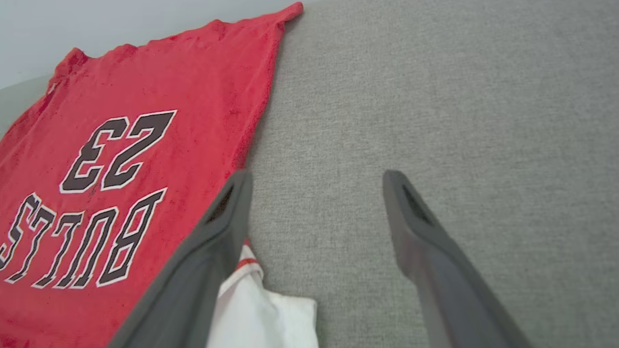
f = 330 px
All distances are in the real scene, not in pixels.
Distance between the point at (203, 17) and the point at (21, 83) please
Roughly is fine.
roughly 0.31 metres
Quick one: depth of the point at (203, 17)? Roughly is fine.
roughly 0.57 metres
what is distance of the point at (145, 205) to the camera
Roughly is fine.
roughly 0.25 metres
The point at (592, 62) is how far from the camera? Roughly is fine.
roughly 0.21 metres
